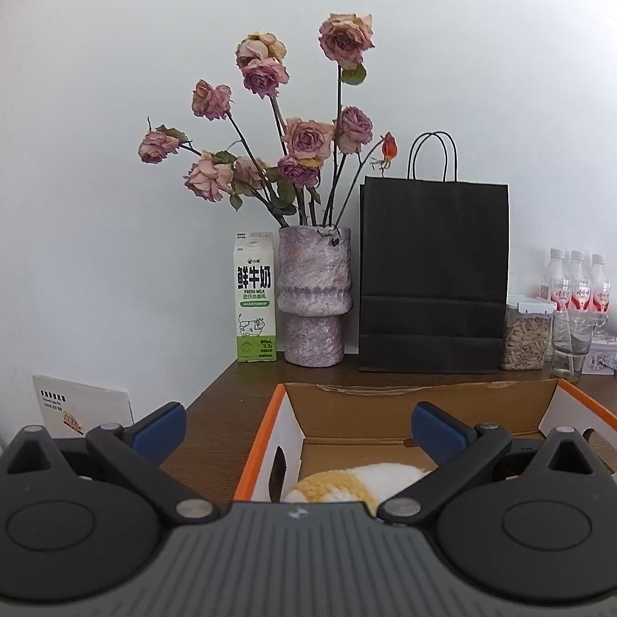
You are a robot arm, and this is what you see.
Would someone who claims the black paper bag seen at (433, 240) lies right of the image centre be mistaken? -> no
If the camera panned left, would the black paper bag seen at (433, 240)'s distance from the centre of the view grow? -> yes
